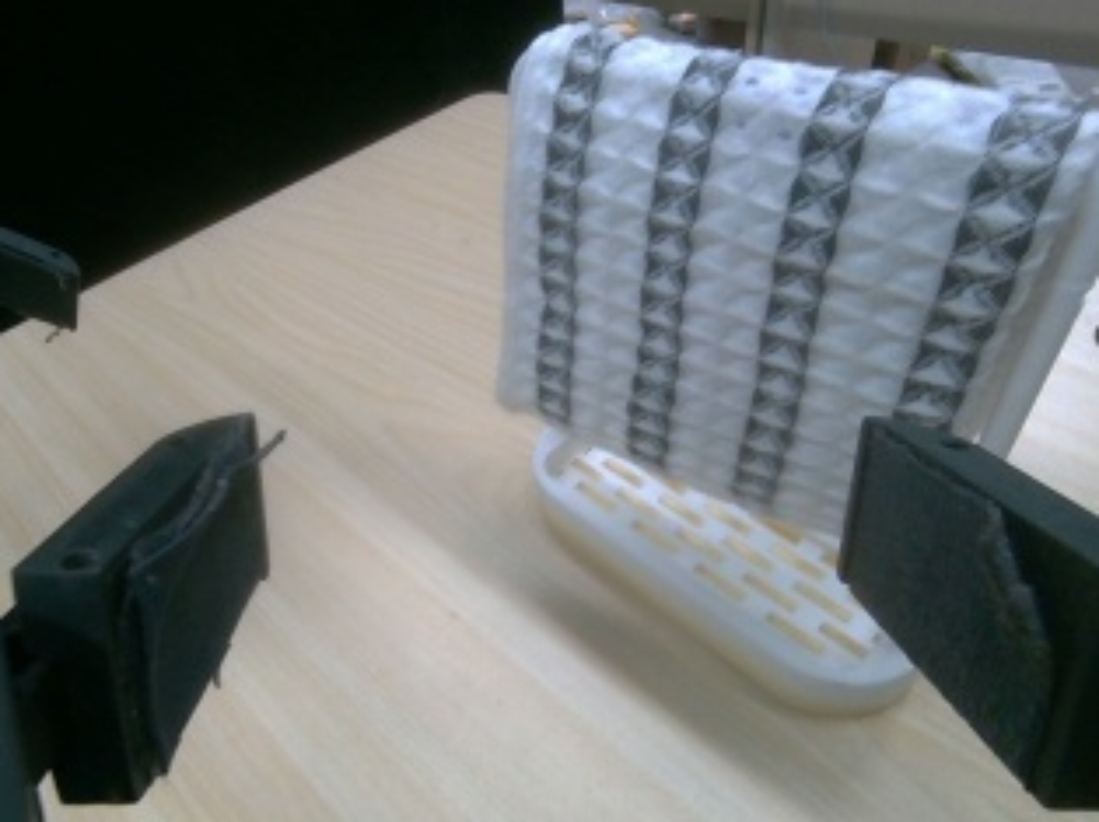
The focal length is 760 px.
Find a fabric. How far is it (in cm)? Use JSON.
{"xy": [789, 218], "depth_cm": 17.7}
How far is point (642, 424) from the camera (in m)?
0.244
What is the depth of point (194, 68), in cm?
114.2
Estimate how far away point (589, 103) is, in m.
0.203
